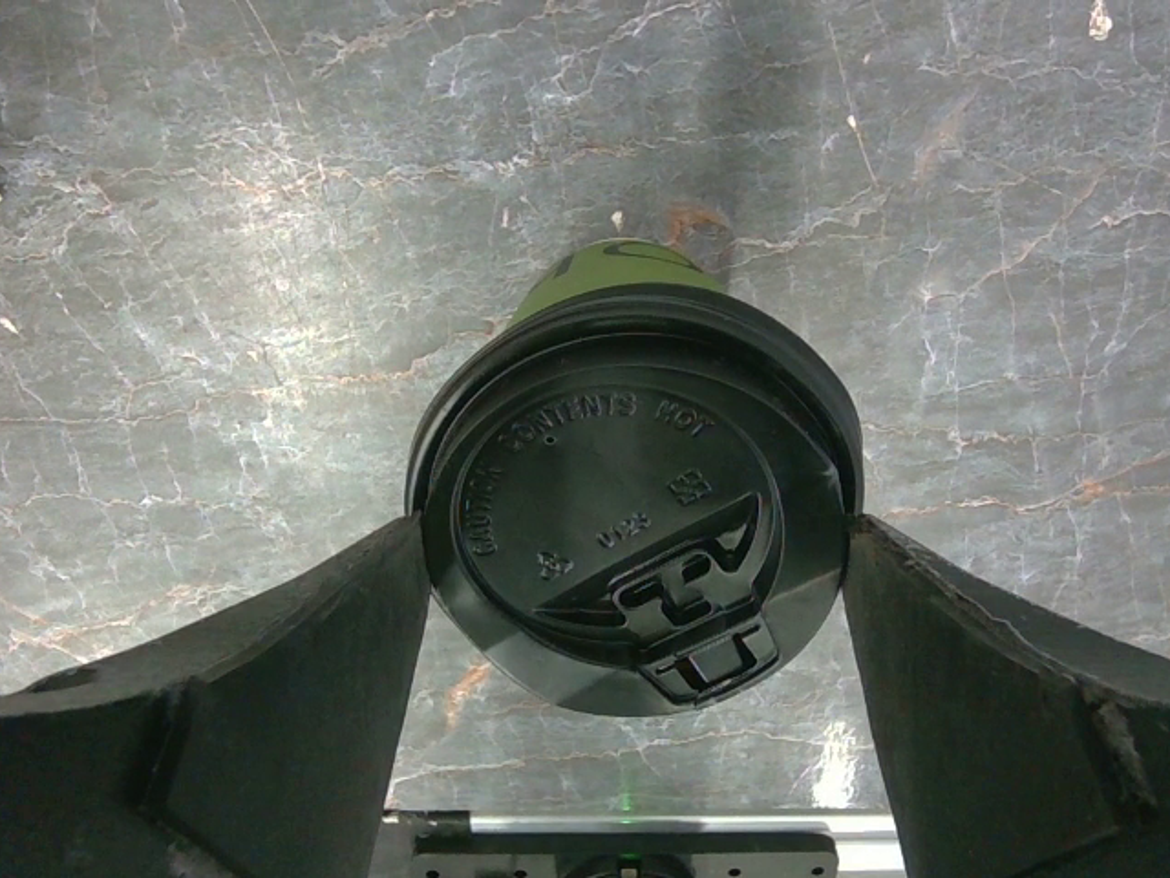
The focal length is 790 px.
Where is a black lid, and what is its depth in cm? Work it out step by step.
Position in the image: (637, 476)
Edge pixels: (408, 500), (858, 500)
Size in the image = 858 - 408 = 450 px
True size ≈ 8.2 cm
Distance = focal length * true size / size in the image = 790 * 8.2 / 450 = 14.4 cm
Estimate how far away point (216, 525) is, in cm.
27.9
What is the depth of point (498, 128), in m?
0.22
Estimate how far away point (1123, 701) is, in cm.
6.4
